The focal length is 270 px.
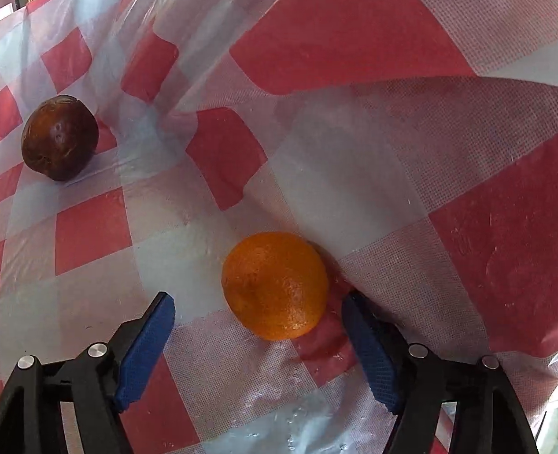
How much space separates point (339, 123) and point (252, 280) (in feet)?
0.202

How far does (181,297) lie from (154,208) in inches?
2.44

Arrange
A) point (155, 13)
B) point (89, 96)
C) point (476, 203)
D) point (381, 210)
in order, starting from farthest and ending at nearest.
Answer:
point (89, 96), point (155, 13), point (381, 210), point (476, 203)

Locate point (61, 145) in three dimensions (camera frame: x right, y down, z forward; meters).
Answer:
(-0.153, -0.059, 0.141)

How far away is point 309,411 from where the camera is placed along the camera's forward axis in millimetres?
92

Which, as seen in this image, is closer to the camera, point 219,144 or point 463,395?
point 463,395

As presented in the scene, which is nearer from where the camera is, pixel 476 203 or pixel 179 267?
pixel 476 203

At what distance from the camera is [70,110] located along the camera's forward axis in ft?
0.446

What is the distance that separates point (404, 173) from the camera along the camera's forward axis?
0.225 ft

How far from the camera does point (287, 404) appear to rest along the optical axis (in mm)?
94

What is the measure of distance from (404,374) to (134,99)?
241 mm

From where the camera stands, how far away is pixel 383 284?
8.8 cm

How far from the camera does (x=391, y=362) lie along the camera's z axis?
0.227ft

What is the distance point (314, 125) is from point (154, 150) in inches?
5.65

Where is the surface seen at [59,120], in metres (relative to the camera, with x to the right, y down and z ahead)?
(-0.151, -0.075, 0.133)

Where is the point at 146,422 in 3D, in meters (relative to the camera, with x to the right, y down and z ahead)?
(-0.054, 0.084, 0.083)

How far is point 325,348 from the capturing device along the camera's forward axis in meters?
0.108

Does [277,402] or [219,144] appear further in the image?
[219,144]

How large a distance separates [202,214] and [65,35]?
263 millimetres

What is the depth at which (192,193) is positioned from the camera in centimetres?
16.0

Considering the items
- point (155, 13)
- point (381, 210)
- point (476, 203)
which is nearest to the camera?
point (476, 203)

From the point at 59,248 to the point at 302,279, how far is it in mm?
151

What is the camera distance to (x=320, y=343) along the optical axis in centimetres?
11.0
